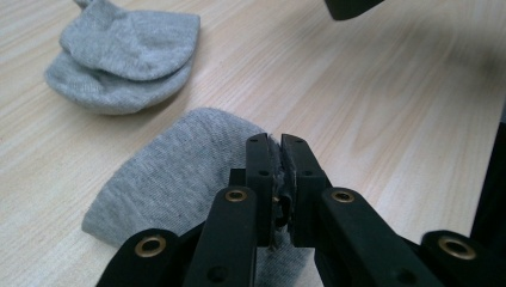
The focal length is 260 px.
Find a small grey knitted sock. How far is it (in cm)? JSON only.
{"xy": [134, 44], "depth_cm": 15.6}
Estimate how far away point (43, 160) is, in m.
0.125
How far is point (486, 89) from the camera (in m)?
0.179
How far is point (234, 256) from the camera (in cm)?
5.2
